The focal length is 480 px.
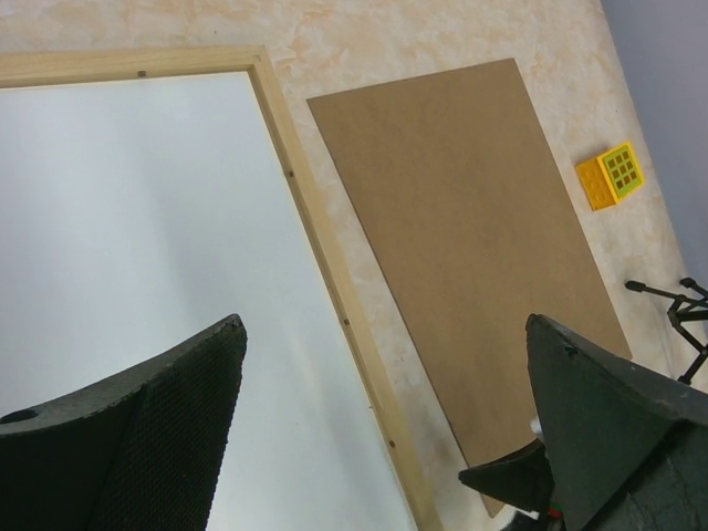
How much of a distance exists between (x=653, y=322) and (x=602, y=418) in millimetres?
650

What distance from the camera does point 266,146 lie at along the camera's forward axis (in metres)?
0.376

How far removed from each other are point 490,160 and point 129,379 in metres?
0.477

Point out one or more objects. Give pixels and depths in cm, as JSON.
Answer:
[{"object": "white sheet", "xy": [97, 221], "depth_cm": 30.8}]

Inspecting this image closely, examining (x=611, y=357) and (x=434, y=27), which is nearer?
(x=611, y=357)

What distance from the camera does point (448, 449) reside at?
0.414m

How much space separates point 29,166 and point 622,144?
2.106ft

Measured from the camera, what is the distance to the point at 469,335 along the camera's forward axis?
1.476ft

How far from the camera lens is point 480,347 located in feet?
1.490

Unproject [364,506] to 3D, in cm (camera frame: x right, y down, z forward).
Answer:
(0.8, 18.4, 36.5)

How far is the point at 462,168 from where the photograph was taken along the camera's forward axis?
0.486 metres

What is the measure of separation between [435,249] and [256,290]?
7.02 inches

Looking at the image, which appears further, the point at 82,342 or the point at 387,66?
the point at 387,66

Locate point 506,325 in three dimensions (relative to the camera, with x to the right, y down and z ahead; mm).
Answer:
(155, 61, 478)

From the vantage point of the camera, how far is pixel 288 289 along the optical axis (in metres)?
0.366

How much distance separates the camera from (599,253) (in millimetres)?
590

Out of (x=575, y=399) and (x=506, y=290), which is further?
(x=506, y=290)

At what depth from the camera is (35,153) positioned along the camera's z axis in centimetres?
29.8
